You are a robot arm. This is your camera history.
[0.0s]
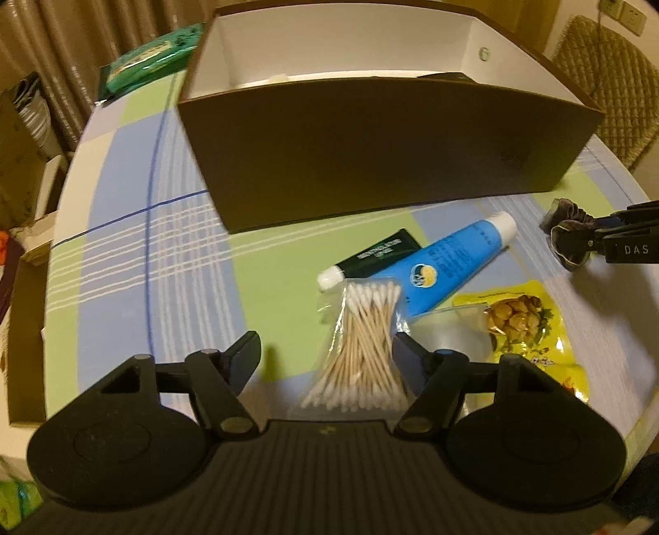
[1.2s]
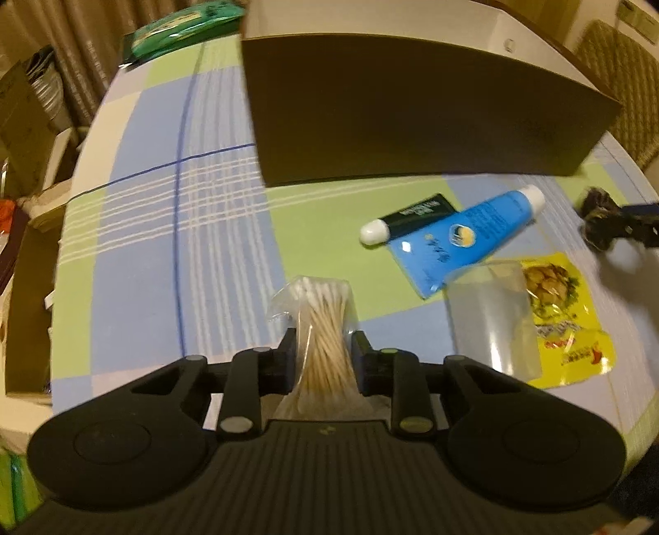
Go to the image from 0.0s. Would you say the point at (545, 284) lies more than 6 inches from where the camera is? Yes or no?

yes

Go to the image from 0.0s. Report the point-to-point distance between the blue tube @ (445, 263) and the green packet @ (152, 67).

Somewhere around 18.5 inches.

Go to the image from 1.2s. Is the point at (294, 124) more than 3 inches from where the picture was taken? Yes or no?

yes

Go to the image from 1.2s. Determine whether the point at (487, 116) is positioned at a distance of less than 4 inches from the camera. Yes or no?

no

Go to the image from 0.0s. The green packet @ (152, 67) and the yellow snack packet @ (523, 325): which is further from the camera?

It's the green packet.

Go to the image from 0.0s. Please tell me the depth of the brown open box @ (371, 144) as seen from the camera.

Close to 6.7 inches.

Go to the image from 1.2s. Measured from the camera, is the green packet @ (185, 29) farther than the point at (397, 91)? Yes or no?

yes

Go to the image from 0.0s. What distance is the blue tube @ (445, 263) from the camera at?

Looks like 7.7 inches.

